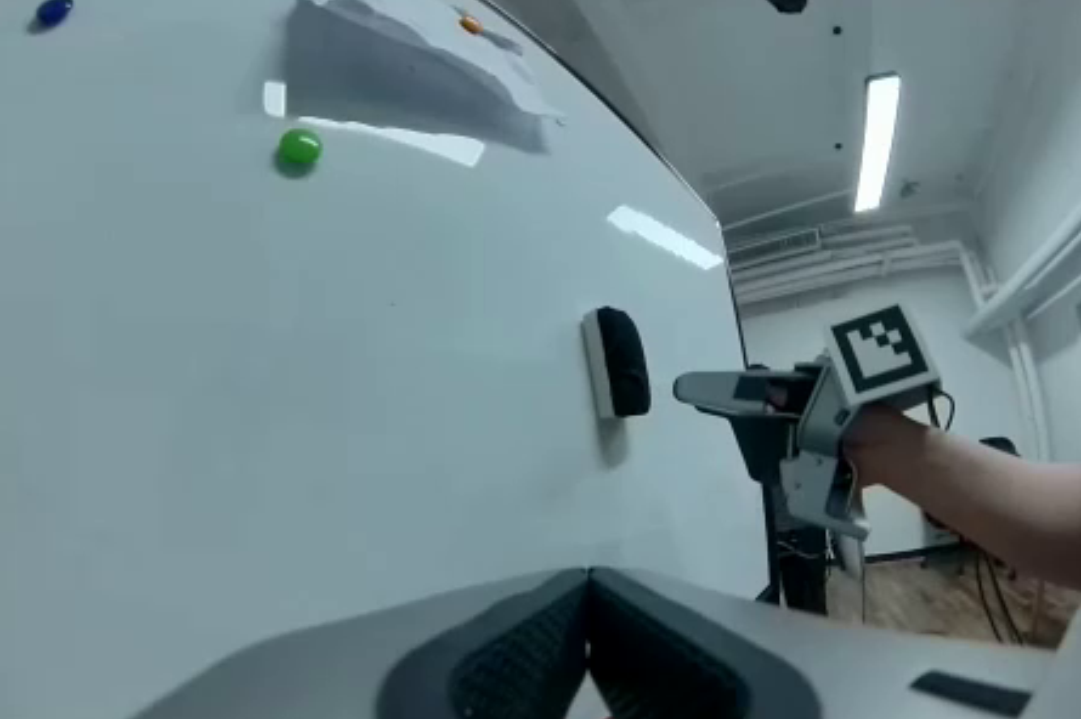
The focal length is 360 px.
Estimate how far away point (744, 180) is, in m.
2.897
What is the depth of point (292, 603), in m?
0.144
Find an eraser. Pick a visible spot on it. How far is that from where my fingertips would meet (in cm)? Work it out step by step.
Where the fingertips would meet: pixel (606, 559), depth ≈ 11.0 cm
Eraser: pixel (620, 363), depth ≈ 35.0 cm
Forward = object depth − fingertip depth = 35.0 − 11.0 = 24.0 cm
Right of the fingertips ≈ 3.0 cm
Down from the fingertips ≈ -8.0 cm
Distance = √(forward² + right² + down²) = √(24.0² + 3.0² + (-8.0)²) = 25.5 cm
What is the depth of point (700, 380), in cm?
28.9
